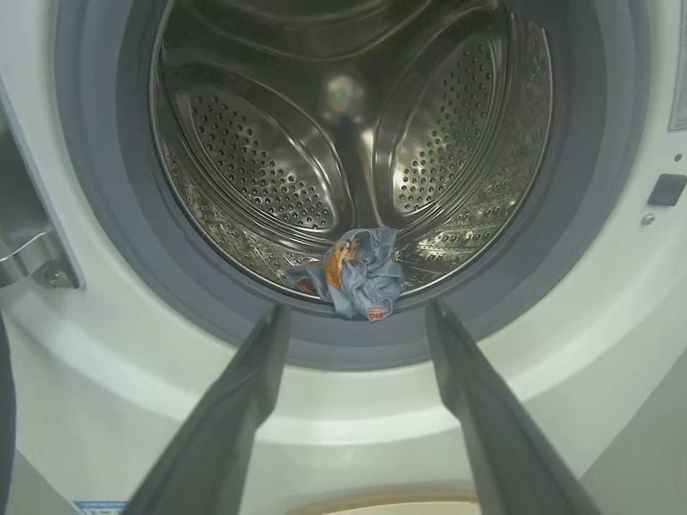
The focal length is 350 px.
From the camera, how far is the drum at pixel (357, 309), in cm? 33.7 centimeters or so.
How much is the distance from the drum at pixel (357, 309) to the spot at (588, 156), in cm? Estimated: 22.1 centimeters.
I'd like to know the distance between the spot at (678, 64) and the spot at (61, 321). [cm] That's roughly 43.5 centimeters.
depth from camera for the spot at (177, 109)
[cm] Its depth is about 51.6 centimeters.
